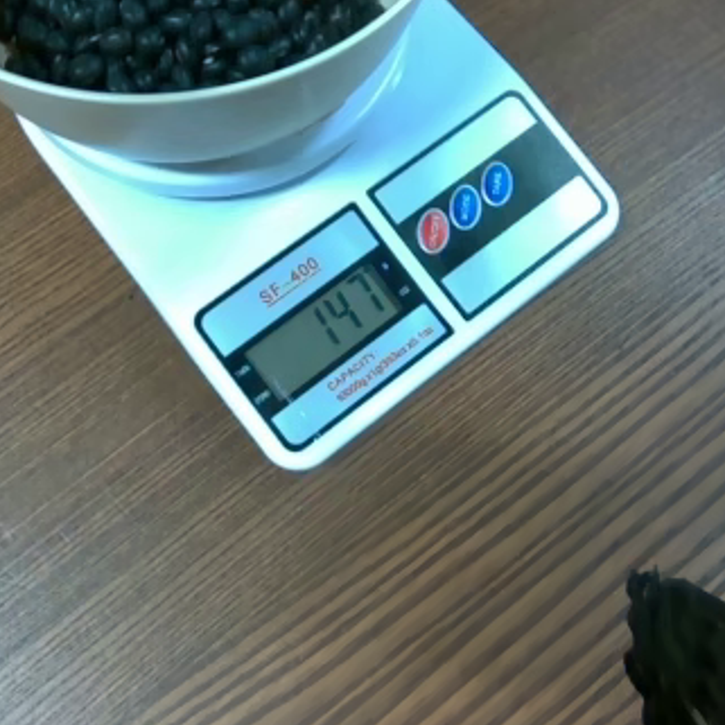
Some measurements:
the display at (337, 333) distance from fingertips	15.1 cm
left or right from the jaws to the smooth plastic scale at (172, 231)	Left
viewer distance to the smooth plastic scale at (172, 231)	24.4 cm
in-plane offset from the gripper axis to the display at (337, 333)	Right 1.1 cm; down 2.9 cm
